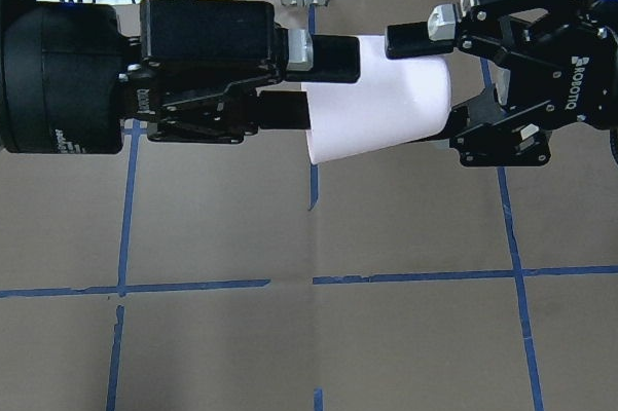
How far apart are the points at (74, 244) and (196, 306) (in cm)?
19.0
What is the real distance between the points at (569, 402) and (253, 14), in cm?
63.2
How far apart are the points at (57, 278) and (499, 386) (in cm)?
55.4
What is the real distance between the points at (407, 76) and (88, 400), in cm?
58.3
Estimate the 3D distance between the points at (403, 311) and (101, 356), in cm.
36.7
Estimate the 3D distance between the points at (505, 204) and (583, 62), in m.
0.510
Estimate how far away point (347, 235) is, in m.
0.905
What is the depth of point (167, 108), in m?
0.361
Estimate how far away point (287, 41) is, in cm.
34.0
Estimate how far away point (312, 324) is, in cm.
86.3
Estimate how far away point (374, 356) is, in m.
0.838
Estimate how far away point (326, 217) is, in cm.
91.6
